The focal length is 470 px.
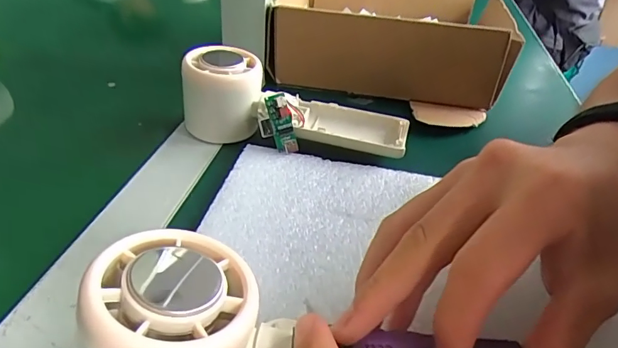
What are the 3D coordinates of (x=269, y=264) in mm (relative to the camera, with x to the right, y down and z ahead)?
(-20, 46, 238)

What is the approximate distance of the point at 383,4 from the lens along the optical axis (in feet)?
2.00

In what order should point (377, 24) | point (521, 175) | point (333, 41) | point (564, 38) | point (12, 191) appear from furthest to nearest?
point (564, 38), point (12, 191), point (333, 41), point (377, 24), point (521, 175)

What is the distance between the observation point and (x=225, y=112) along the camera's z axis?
32.7 cm

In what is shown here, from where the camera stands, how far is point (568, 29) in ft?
3.99

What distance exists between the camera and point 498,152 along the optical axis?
6.95 inches

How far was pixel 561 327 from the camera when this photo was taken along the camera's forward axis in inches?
6.68

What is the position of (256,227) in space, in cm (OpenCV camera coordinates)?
(-2.9, 2.9, 25.8)

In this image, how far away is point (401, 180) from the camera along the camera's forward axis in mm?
301

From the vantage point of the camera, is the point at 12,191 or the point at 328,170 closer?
the point at 328,170

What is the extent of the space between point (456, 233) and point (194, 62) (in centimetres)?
22.9

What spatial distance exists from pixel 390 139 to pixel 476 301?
0.20 m

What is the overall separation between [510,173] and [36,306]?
0.706ft

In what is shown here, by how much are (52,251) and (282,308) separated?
729mm

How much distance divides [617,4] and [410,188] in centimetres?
184.0

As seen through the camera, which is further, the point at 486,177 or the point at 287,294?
the point at 287,294

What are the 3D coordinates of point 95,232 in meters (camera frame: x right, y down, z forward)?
(-0.118, 0.032, 0.257)

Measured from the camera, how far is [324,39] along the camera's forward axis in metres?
0.45

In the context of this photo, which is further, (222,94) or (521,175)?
(222,94)

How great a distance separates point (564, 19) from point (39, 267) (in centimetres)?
131.4

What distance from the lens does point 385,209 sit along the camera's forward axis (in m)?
0.28

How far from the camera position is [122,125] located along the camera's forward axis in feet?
2.14

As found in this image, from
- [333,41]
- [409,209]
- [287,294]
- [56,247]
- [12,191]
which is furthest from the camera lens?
[56,247]
